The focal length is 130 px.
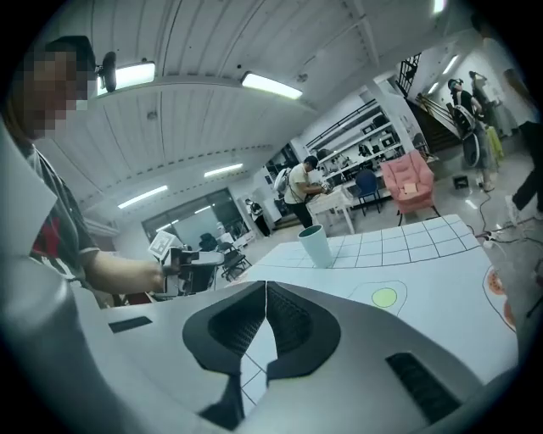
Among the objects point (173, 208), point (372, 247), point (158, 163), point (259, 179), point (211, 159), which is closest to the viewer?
point (372, 247)

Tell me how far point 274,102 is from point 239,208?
398.8cm

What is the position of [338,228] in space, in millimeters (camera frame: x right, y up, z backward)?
(1373, -210, -2353)

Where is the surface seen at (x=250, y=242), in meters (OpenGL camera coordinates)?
(-0.758, -1.016, -5.121)

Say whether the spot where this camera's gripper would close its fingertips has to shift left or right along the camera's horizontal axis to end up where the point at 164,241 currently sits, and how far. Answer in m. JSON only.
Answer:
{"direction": "left", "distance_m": 0.243}

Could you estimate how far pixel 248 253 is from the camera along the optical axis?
397.5 centimetres

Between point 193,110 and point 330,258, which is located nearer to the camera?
point 330,258

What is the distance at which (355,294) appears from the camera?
0.710 ft

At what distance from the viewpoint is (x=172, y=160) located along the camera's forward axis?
90.60 inches

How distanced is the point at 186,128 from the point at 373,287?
283.1cm

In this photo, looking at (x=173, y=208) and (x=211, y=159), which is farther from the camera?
(x=173, y=208)

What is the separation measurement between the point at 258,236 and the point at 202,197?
272.1cm

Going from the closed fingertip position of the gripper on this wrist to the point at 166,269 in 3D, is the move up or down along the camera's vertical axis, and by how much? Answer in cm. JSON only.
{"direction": "down", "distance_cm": 5.7}

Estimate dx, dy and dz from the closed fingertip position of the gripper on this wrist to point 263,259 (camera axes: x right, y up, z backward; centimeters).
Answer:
(-2.5, -17.1, -55.8)

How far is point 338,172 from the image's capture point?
265.5 cm

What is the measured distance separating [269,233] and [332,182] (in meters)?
2.84

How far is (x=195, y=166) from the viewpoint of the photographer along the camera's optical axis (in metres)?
2.81

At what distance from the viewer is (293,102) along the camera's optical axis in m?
2.08

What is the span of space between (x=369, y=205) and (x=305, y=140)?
7550 millimetres

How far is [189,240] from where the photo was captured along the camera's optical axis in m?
4.17

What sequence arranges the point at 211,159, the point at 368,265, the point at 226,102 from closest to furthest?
1. the point at 368,265
2. the point at 226,102
3. the point at 211,159

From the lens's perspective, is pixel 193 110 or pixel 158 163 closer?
pixel 193 110

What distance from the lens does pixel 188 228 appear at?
4.24 meters

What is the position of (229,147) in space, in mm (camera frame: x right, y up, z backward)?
(-1064, 1871, -3105)

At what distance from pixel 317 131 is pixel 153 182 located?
920.4 centimetres

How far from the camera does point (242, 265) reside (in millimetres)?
2918

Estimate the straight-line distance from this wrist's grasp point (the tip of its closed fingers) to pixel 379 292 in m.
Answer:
0.26
